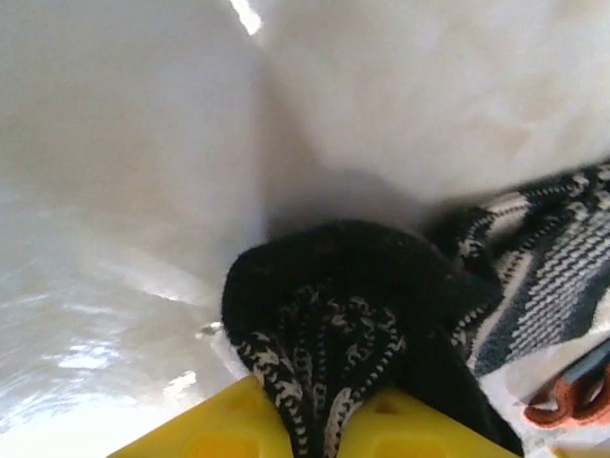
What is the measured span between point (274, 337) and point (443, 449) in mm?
31

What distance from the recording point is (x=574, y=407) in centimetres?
24.3

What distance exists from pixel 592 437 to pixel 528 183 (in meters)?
0.597

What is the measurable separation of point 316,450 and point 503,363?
90mm

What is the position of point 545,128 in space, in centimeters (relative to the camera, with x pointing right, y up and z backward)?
(4.3, 1.8, -9.0)

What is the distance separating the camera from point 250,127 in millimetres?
64

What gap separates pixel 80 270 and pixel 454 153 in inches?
2.38

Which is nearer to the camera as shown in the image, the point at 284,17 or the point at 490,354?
the point at 284,17

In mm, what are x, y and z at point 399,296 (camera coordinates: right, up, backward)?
(16, -12, -89)

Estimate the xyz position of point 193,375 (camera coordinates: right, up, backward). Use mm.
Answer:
(-23, -30, -104)

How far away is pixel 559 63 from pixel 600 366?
20.8 cm

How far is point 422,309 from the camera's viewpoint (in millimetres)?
89

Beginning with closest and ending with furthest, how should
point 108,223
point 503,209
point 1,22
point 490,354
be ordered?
point 1,22, point 108,223, point 503,209, point 490,354

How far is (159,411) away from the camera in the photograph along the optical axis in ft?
0.362

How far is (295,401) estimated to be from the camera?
0.261 ft

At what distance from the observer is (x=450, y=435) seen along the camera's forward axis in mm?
71

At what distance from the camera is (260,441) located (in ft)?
0.230

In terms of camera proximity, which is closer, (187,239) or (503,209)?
(187,239)

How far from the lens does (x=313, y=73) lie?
2.44 inches

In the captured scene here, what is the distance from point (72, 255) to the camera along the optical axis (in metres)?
0.068

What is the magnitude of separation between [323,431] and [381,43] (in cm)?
5.4

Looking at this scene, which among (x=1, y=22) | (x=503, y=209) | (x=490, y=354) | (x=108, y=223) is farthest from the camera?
(x=490, y=354)

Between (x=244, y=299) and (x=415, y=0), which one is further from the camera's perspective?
(x=244, y=299)
